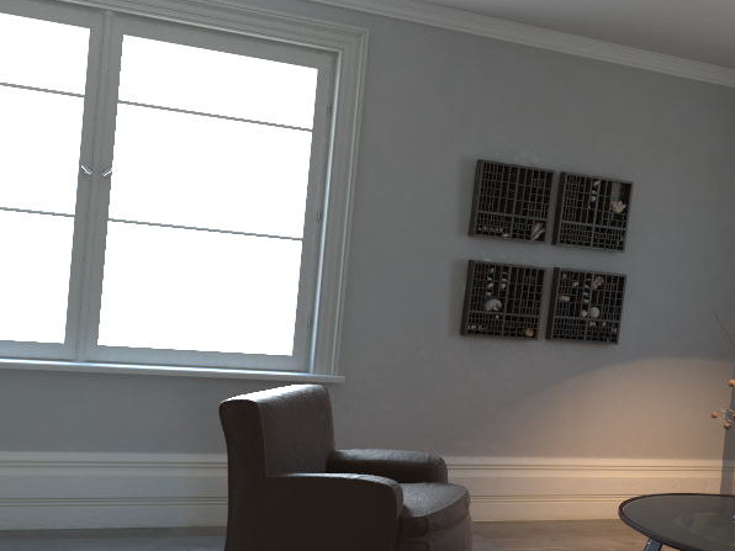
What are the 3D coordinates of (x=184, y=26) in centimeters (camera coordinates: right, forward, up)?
(-88, 537, 120)

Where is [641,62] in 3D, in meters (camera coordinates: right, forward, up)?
(1.59, 6.31, 1.24)

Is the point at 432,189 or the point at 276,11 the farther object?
the point at 432,189

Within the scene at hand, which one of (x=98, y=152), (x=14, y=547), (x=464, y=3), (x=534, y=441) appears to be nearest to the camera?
(x=14, y=547)

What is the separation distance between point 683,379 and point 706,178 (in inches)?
48.4

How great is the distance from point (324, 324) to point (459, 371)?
840mm

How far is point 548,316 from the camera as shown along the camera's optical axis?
6.16 meters

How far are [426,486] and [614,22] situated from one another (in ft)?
8.79

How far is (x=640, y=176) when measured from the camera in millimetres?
6380

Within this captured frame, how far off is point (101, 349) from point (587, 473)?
2862 mm

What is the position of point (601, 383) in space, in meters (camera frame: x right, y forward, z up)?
(1.37, 6.34, -0.64)

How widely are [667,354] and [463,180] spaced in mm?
1734

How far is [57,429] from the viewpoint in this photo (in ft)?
16.9

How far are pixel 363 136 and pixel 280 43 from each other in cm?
62

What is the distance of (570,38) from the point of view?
6081mm

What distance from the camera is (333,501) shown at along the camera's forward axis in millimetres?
4140

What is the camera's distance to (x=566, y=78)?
20.2 ft

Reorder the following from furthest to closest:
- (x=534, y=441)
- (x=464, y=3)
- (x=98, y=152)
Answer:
(x=534, y=441) → (x=464, y=3) → (x=98, y=152)

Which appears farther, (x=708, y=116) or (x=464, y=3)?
(x=708, y=116)

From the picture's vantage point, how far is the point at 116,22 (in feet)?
17.1

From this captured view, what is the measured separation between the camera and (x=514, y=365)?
610cm

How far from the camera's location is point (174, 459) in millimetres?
5361
